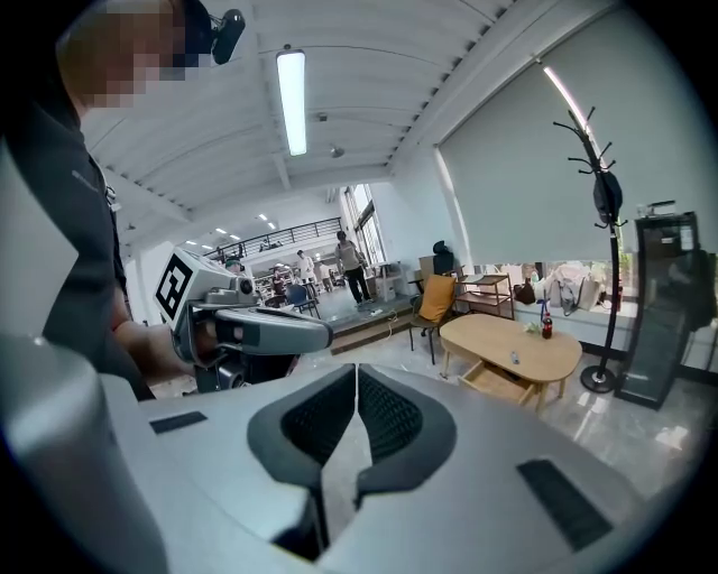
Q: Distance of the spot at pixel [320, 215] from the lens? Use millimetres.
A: 4241
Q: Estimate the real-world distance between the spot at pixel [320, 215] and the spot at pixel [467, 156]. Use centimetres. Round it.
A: 355
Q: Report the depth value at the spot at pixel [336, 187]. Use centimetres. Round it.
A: 286
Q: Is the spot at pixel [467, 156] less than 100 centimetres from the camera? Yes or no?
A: no
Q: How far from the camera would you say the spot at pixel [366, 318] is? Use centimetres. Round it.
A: 285
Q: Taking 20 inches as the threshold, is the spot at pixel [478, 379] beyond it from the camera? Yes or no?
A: yes
